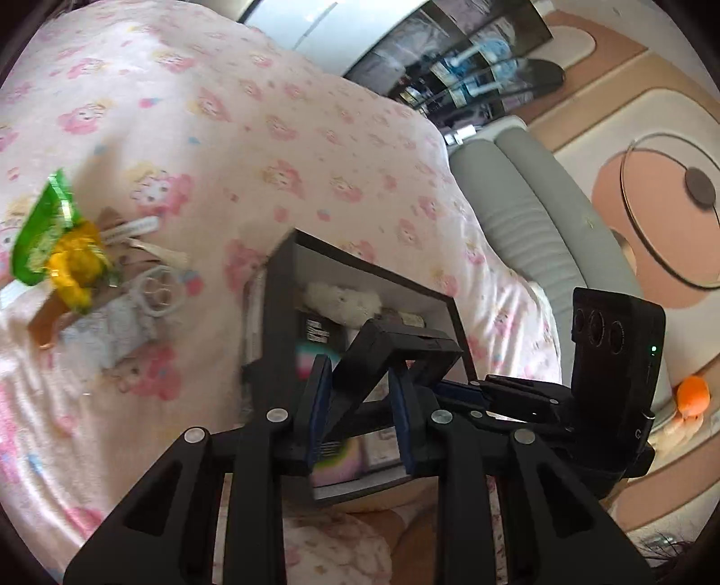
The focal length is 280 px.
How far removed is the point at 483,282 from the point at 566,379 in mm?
449

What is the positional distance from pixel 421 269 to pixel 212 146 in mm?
464

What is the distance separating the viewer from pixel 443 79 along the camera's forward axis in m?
1.446

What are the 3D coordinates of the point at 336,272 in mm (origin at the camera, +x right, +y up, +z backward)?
(-24, 23, -308)

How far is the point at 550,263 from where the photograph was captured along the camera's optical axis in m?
0.811

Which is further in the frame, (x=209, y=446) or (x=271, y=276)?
(x=271, y=276)

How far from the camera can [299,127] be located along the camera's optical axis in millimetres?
523

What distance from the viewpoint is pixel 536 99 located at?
3.388 feet

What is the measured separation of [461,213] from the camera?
32.40 inches

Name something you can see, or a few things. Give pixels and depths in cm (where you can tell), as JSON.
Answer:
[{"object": "white strap", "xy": [130, 227], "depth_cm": 21.0}, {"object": "box", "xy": [279, 305], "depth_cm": 22.7}, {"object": "grey padded seat", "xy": [517, 202], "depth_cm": 95.9}, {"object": "green packet", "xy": [42, 229]}, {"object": "pale phone case", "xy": [112, 330]}, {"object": "yellow packet", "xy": [77, 265]}]

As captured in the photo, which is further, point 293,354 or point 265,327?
point 265,327

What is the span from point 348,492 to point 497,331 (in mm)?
533

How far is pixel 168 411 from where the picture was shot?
0.178m

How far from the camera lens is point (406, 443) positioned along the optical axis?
7.2 cm

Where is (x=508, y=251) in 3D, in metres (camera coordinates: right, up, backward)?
(0.568, 0.159, -0.928)

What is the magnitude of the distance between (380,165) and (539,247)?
64.5 centimetres

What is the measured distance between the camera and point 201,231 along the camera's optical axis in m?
0.275
